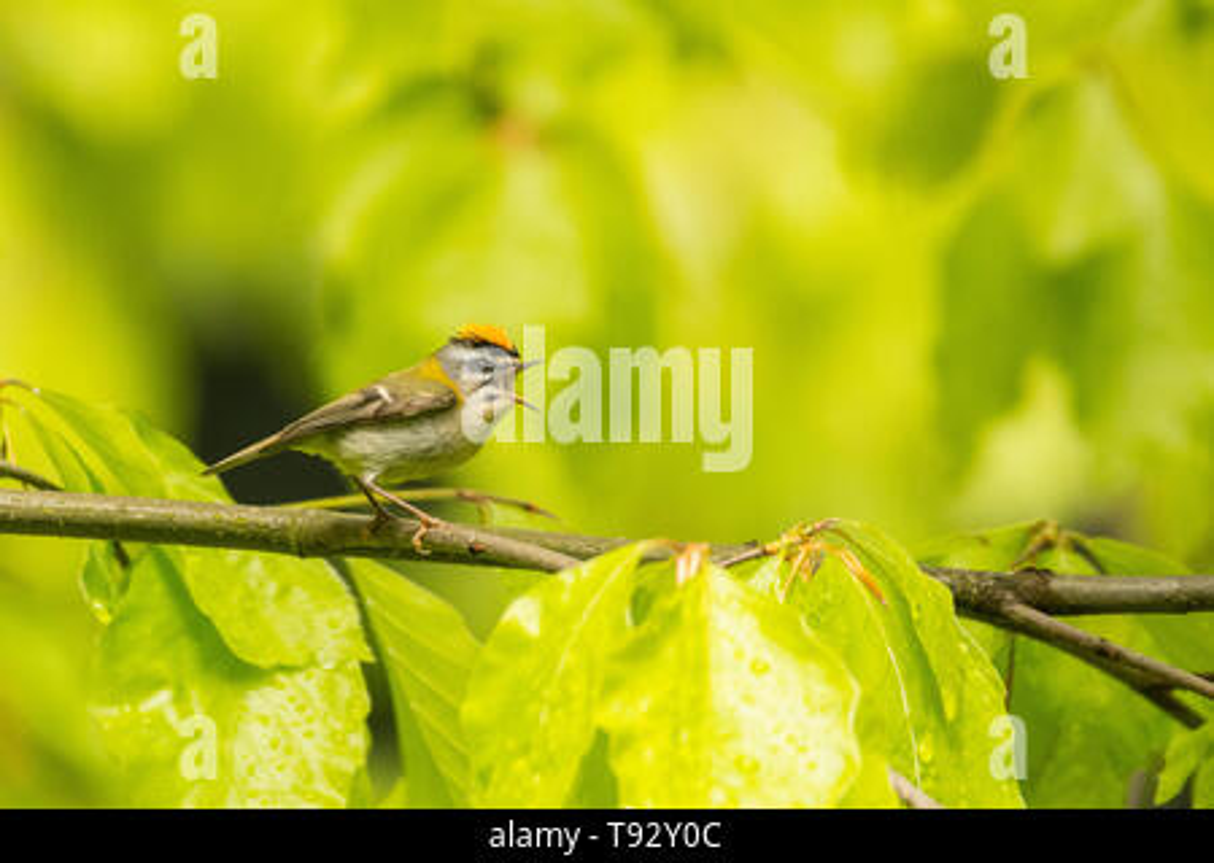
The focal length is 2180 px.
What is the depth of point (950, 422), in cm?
69.3
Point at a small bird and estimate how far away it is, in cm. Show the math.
Position in the image: (408, 419)
Opposite edges: (206, 473), (530, 365)
Size in pixels = √((530 - 206)² + (473 - 365)²) = 342 px
Real size ≈ 8.9 cm
Depth = focal length × real size / size in pixels = 2180 × 8.9 / 342 = 56.7 cm
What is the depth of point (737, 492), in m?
0.751
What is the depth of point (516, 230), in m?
0.598
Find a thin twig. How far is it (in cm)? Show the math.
Position in the image: (422, 497)
Opposite edges: (279, 505), (557, 519)
Size in pixels = √((557 - 279)² + (519 - 505)²) = 278 px
Real size ≈ 7.0 cm
Depth = focal length × real size / size in pixels = 2180 × 7.0 / 278 = 54.9 cm
